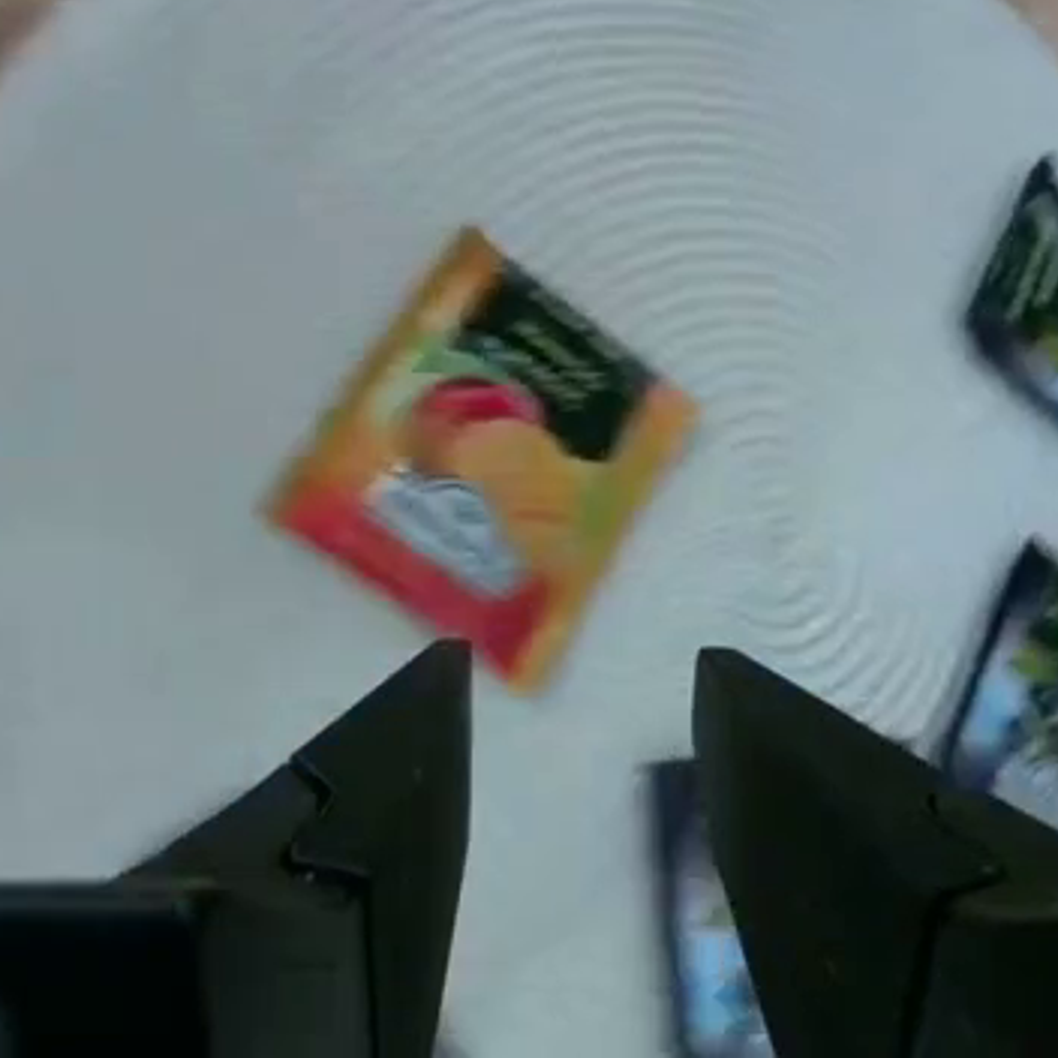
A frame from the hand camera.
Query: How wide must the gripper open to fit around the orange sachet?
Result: about 67 mm
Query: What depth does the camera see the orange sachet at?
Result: about 206 mm
